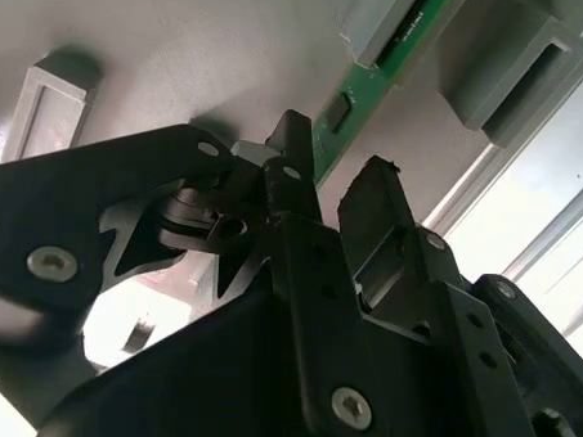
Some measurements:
Prompt: what depth is point [247, 228] at
I need it in millimeters. No need to be exact. Say it as you would aloud.
Response: One hundred sixteen millimetres

Prompt: How far is the ram at [386, 62] from point [209, 234]? I need it in millimeters. No need to be exact. Say it as you would aloud.
Response: Sixty-five millimetres

Prompt: Guess how far the ram at [386, 62] is from the lens. I need it in millimeters. No need to be exact. Say it as you would aloud.
Response: One hundred thirty-two millimetres

Prompt: Range to point [324, 135]? I need it in millimeters. No need to be exact. Say it as you would aloud.
Response: One hundred fifty-three millimetres

Prompt: How far away from the viewer does point [209, 234] sit? I need it in millimeters. No need to be exact. Say it as you would aloud.
Response: One hundred twelve millimetres

Prompt: Which object has the greater depth, point [19, 373] or point [245, 54]?
Response: Point [245, 54]

